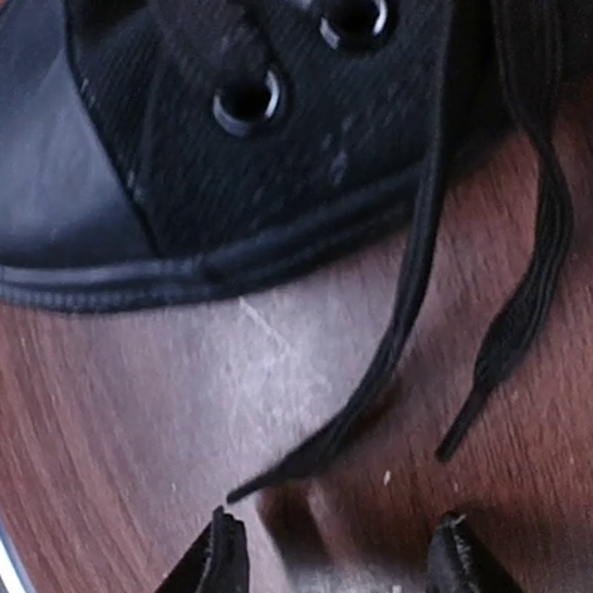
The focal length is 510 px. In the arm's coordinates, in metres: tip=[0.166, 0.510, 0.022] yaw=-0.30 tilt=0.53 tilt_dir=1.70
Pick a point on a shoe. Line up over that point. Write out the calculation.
Shoe: pixel (212, 99)
Where the gripper would land: (343, 522)
Error right in the image: about -0.005 m
Error up in the image: about 0.073 m
Image right, in the arm's axes = (cos(yaw), sin(yaw)) = (cos(-0.30), sin(-0.30)) = (0.955, -0.296)
Image up, in the arm's axes = (-sin(yaw), cos(yaw)) = (0.296, 0.955)
Move = error right * image right + error up * image up = -0.005 * (0.955, -0.296) + 0.073 * (0.296, 0.955) = (0.017, 0.071) m
Goal = tip + move = (0.166, 0.510) + (0.017, 0.071) = (0.183, 0.581) m
Distance to move = sqrt(0.017^2 + 0.071^2) = 0.073 m
Lined up before moving (within 0.02 m)? 0.073 >= 0.02, so no
